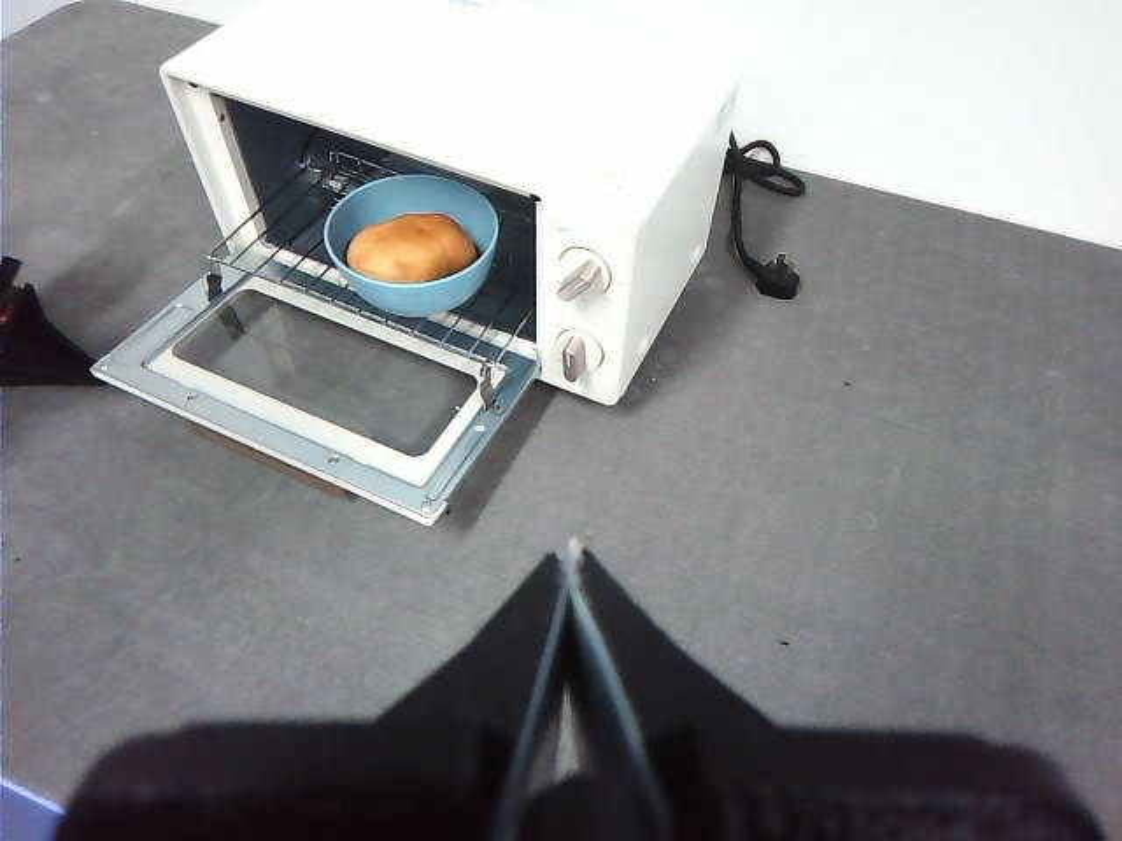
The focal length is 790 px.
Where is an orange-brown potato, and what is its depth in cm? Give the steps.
Location: (412, 249)
Endpoints: (347, 248), (477, 248)
Size in the image = 477 - 347 = 130 px
Physical size ≈ 8.8 cm
Distance from the camera = focal length × physical size / size in the image = 790 × 8.8 / 130 = 53.5 cm
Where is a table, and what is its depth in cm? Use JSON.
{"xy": [844, 475], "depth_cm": 60.4}
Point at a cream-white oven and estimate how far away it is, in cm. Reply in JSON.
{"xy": [507, 132], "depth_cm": 50.6}
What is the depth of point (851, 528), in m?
0.576
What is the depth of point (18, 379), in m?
0.588
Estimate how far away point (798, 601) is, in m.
0.538
